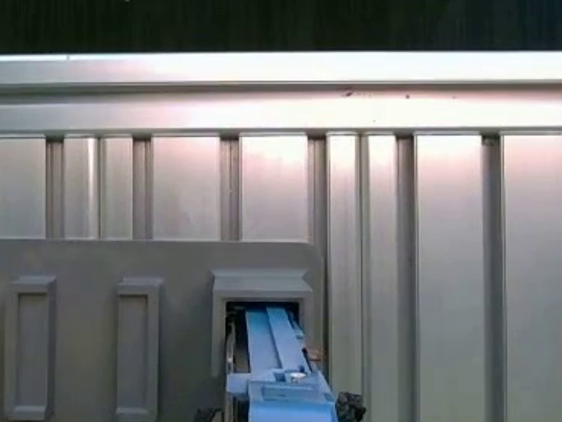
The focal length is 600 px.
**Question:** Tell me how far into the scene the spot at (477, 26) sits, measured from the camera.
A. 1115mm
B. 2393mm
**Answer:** A.

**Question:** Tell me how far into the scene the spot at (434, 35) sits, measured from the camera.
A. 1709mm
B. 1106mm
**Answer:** B.

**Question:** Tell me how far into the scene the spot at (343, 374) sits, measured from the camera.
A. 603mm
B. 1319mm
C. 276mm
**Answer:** C.

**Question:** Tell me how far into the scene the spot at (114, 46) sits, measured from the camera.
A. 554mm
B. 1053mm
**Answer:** B.

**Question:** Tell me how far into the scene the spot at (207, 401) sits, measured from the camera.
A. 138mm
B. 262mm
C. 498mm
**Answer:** B.

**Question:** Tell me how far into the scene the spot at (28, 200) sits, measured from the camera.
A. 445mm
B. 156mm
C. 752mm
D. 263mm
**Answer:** D.

